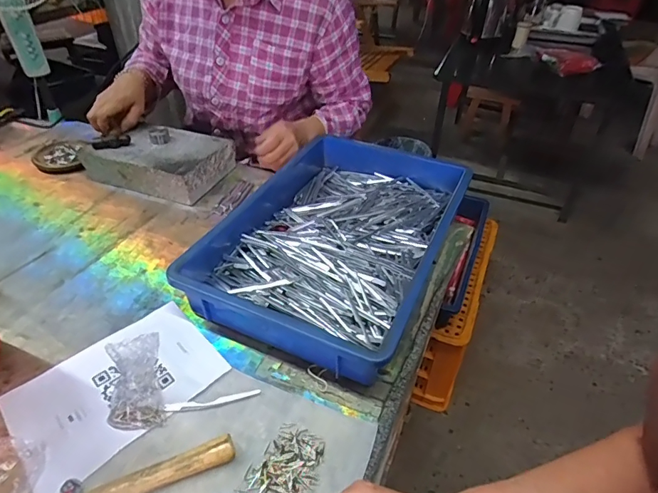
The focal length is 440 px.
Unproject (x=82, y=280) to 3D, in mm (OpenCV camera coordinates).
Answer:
(-345, 47, 615)

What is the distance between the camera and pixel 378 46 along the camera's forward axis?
6.475 ft

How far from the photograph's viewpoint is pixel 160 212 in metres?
0.73

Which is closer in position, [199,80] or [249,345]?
[249,345]

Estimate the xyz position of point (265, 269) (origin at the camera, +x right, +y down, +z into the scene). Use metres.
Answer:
(-0.086, 0.031, 0.593)

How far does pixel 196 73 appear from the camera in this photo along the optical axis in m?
0.85

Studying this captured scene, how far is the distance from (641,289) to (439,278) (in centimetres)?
97.2

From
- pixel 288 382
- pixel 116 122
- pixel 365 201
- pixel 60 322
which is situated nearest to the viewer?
pixel 288 382

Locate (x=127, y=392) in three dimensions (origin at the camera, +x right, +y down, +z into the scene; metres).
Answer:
(-0.219, 0.159, 0.475)

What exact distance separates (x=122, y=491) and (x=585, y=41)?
1.66 metres

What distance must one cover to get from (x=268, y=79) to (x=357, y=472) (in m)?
0.69

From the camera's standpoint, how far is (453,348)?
899mm

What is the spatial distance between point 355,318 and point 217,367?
172mm

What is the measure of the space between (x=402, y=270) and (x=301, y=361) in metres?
0.19

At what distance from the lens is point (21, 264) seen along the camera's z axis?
2.075ft

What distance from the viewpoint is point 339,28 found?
0.80m

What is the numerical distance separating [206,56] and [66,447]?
684 mm

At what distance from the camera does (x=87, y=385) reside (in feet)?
1.60

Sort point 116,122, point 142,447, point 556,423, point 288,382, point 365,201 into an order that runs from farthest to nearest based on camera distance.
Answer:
point 556,423 > point 116,122 > point 365,201 > point 288,382 > point 142,447

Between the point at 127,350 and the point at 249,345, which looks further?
the point at 249,345

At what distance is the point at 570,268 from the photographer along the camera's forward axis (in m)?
1.32

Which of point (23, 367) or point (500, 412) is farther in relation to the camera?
point (500, 412)

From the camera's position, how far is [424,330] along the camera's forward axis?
539 millimetres
